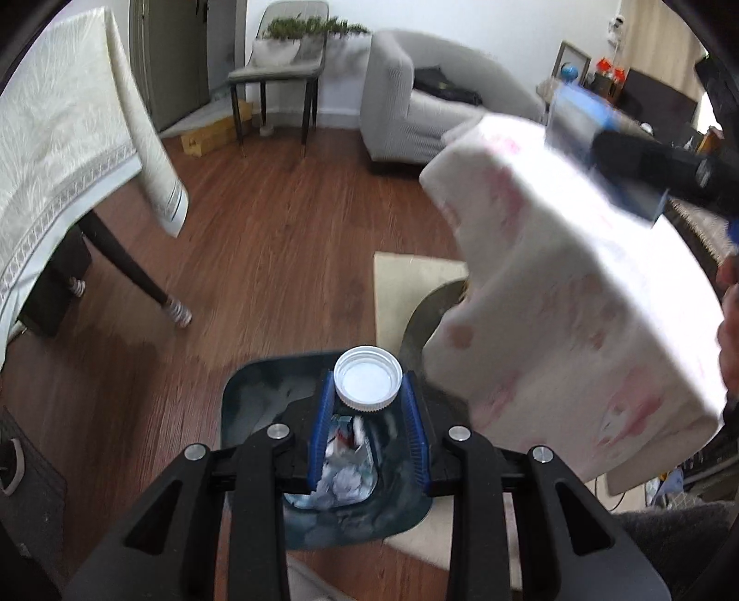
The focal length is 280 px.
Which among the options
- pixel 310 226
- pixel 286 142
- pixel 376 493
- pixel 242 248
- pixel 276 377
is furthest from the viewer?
pixel 286 142

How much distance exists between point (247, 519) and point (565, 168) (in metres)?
0.343

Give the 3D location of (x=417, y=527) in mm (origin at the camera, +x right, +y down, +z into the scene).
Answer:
(93, 412, 407)

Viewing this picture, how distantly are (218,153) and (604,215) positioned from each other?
153.8cm

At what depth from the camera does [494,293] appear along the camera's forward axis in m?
0.185

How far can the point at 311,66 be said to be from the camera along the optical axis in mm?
866

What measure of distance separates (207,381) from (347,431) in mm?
329

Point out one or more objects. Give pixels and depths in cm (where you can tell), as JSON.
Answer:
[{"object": "dark table leg", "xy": [125, 264], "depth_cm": 39.0}, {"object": "wood floor", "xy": [277, 241], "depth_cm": 81.7}, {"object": "pink-printed tablecloth", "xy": [578, 301], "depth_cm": 13.6}, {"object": "green tablecloth", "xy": [60, 139]}]

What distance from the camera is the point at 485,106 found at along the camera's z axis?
100.6 cm

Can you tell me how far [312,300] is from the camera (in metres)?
0.709

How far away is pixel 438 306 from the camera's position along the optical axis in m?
0.581

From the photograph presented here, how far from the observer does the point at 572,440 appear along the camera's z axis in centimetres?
13.2

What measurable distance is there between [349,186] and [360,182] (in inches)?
2.13

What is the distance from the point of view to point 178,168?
1.061 meters

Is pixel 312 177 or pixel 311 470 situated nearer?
pixel 311 470

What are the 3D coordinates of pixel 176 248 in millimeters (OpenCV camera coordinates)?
(-618, -188, 758)

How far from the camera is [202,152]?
1134mm

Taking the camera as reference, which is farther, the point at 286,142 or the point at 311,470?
the point at 286,142
